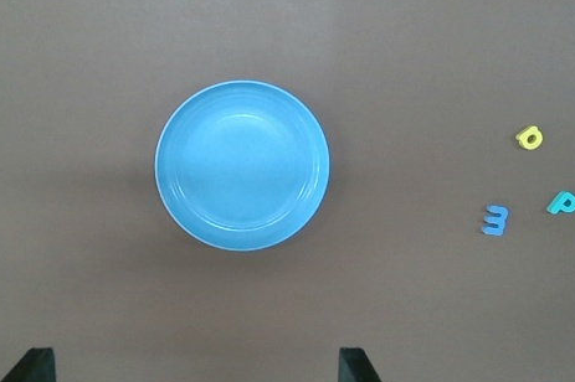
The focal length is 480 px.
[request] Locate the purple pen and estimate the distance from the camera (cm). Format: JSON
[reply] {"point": null, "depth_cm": null}
